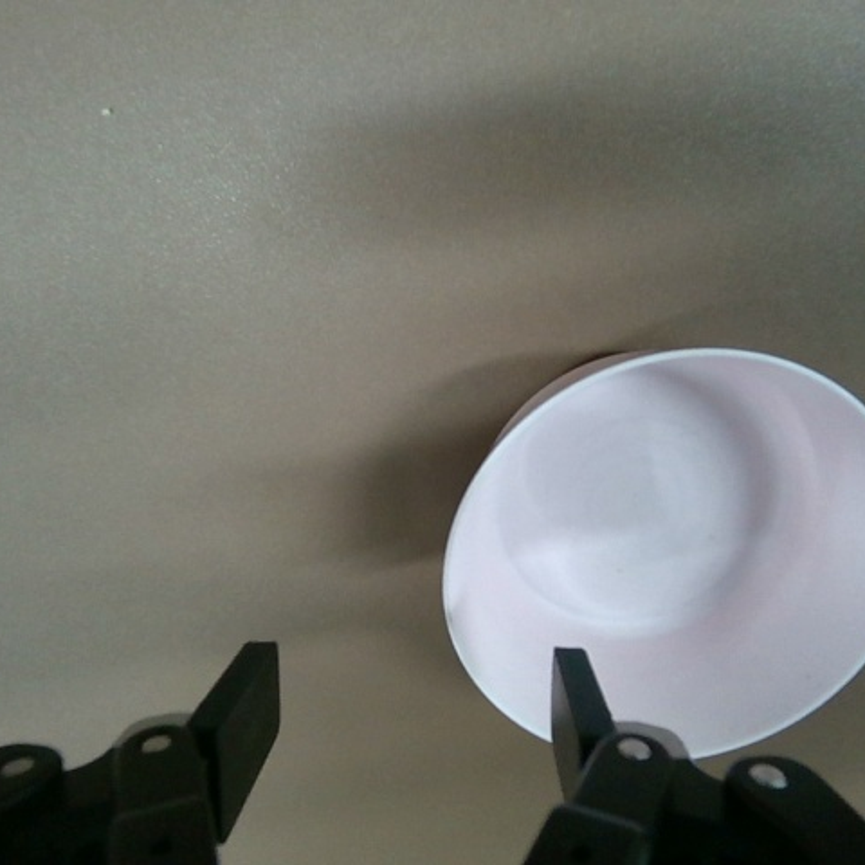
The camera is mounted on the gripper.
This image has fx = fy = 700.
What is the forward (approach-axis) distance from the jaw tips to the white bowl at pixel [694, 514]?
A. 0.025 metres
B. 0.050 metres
B.
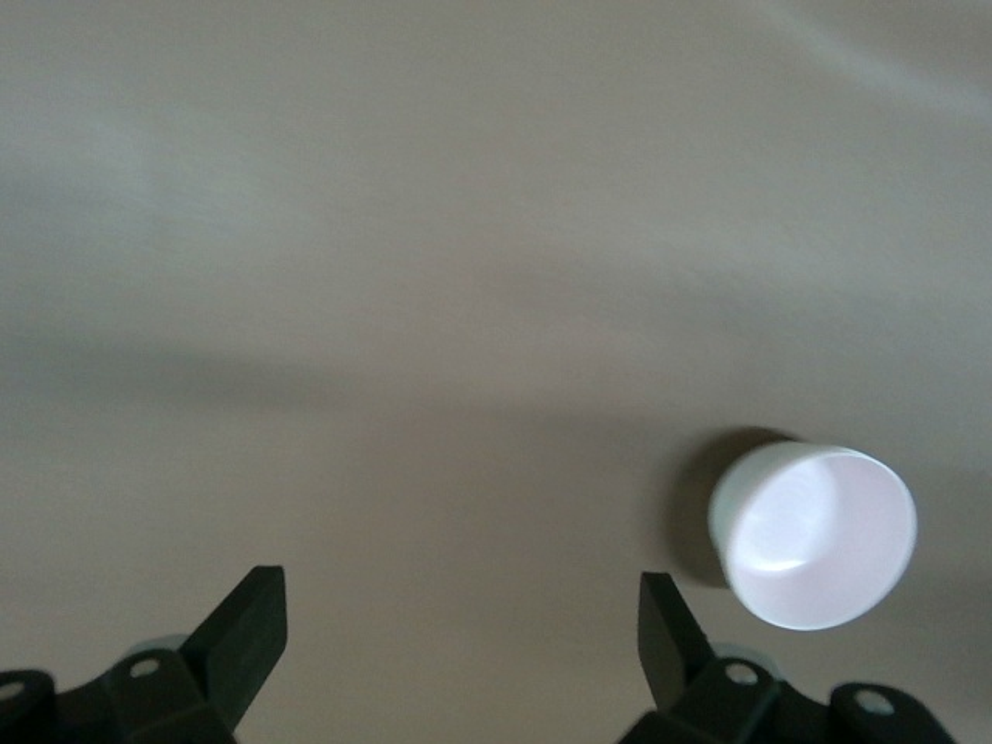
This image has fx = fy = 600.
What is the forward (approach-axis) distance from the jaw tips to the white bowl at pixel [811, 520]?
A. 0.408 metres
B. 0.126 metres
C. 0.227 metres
C.
